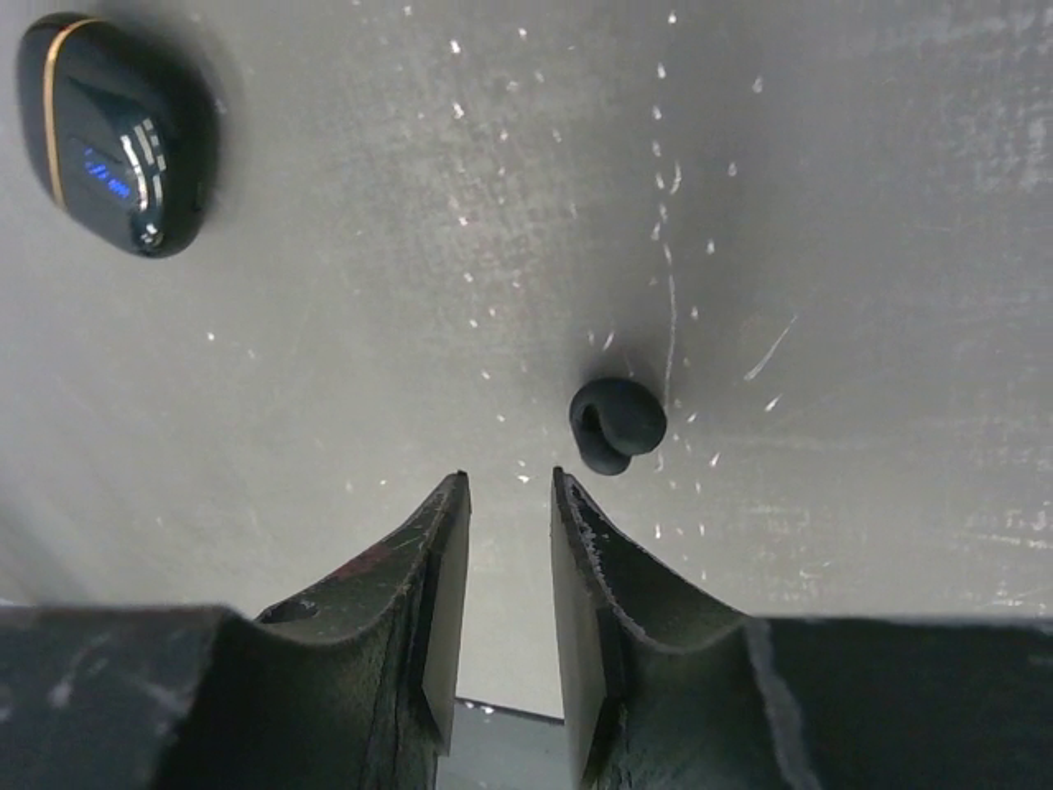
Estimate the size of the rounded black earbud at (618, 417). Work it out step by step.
Physical size ≈ 2.3 cm
Edges: (578, 447), (651, 394)
Size in pixels = √((651 - 578)² + (447 - 394)²) = 90 px
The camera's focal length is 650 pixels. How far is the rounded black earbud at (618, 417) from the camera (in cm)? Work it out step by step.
Distance from the camera = focal length × physical size / size in pixels = 650 × 2.3 / 90 = 16.6 cm
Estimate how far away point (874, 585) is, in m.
0.166
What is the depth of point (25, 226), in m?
0.210
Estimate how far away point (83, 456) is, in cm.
29.3
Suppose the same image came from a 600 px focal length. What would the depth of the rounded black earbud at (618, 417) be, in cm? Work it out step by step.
Distance from the camera = focal length × physical size / size in pixels = 600 × 2.3 / 90 = 15.3 cm
